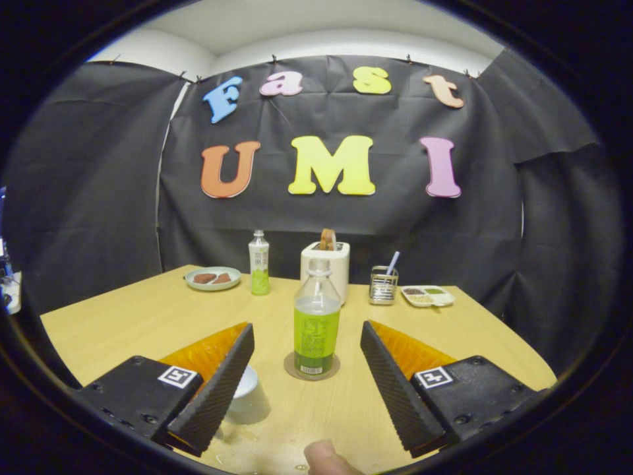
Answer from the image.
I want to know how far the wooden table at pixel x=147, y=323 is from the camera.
0.326 m.
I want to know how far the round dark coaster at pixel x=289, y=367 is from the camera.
0.282 m.
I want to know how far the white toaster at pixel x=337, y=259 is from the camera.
0.507 m.
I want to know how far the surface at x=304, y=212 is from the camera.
0.822 m.
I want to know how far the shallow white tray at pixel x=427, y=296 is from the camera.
0.546 m.
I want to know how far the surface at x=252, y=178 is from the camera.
0.851 m.
